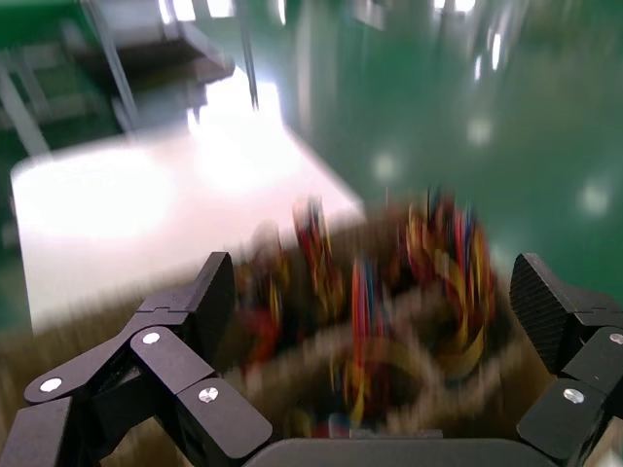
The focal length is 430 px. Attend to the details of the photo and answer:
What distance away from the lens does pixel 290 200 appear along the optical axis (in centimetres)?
73.8

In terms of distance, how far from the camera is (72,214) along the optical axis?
0.760 meters

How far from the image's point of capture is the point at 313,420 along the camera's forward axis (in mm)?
353

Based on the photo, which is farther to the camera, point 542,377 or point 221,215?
point 221,215

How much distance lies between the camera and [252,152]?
0.850 m

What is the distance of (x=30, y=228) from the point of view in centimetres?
75.0

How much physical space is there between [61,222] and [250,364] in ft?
1.772

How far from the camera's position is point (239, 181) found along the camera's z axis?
2.576 ft

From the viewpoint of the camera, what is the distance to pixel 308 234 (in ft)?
1.166

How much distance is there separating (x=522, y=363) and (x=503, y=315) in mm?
39

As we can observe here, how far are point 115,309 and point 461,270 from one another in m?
0.274

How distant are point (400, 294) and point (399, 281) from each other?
12 millimetres

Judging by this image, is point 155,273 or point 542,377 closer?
point 542,377

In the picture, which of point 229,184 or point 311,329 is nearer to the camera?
point 311,329

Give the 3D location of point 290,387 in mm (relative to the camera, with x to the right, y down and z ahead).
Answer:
(-16, 121, 334)

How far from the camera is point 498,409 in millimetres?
319

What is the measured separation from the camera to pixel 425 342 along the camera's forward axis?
36.1 cm

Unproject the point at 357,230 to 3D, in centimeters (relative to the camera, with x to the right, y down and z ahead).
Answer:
(4.3, -0.3, 38.7)

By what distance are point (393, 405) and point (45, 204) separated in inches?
28.28

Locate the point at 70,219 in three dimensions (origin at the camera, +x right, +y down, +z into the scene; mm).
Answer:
(-406, -24, 750)

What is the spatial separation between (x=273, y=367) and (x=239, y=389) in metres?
0.029
